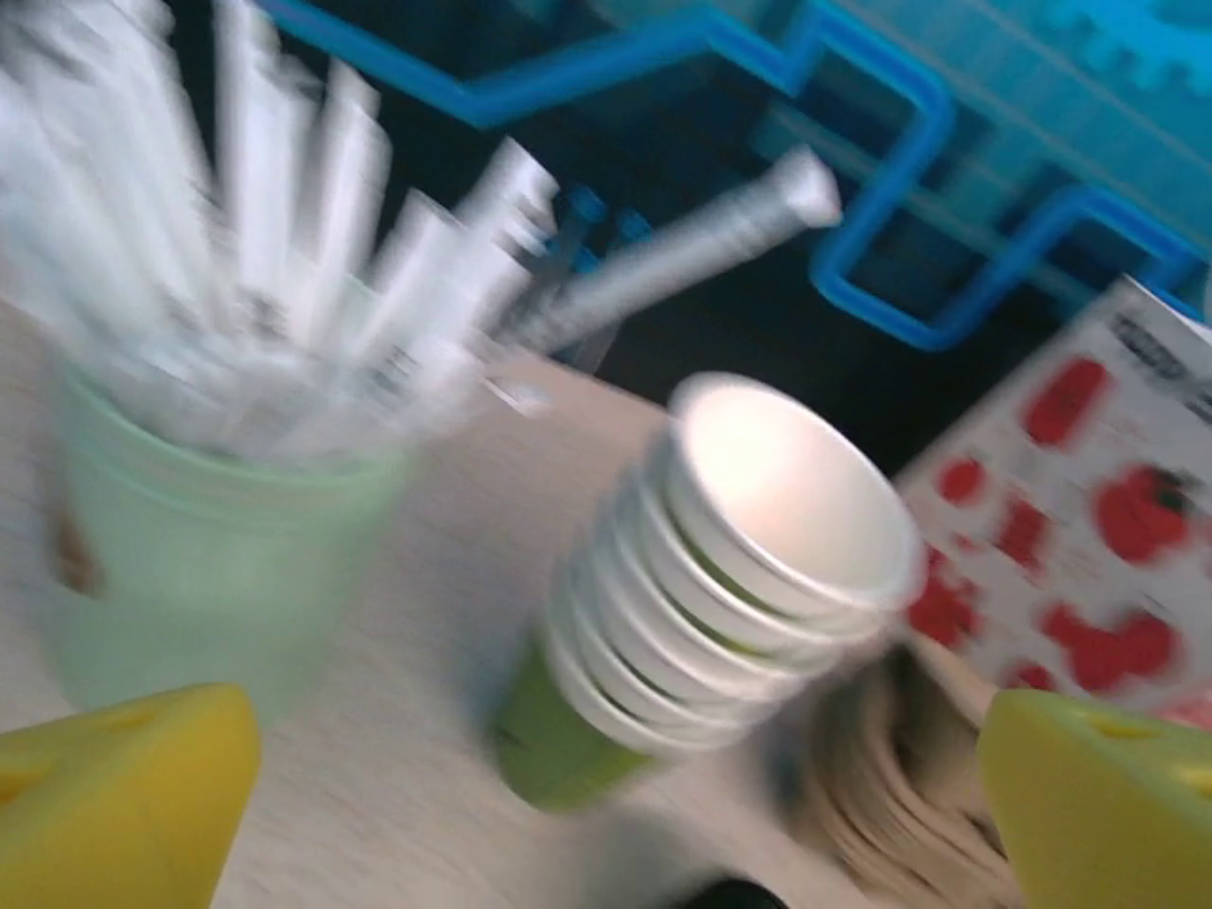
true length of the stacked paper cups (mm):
173
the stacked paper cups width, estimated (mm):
84
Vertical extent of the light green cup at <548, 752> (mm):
85
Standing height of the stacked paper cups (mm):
196
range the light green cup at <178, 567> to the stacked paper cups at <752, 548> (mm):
162
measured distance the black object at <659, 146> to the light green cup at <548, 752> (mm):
375
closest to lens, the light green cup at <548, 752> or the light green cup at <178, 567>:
light green cup at <178, 567>
